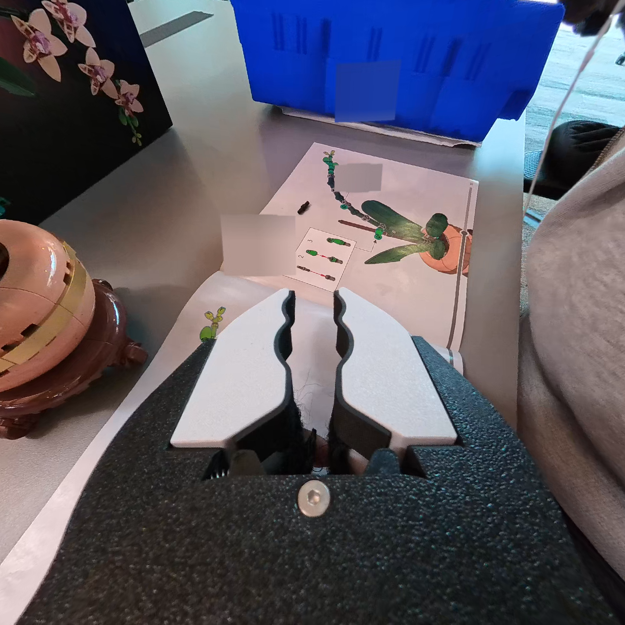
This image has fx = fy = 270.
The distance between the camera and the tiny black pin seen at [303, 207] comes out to 9.5 inches.
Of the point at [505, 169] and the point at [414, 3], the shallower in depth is the point at [414, 3].
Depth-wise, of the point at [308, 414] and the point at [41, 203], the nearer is the point at [308, 414].
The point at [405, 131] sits 12.2 inches from the camera.
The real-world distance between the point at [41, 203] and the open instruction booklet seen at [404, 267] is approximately 11.6 inches.
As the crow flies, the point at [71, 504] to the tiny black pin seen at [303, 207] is 9.4 inches.
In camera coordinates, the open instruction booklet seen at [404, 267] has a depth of 8.3 inches.
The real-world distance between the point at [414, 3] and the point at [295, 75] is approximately 4.8 inches.
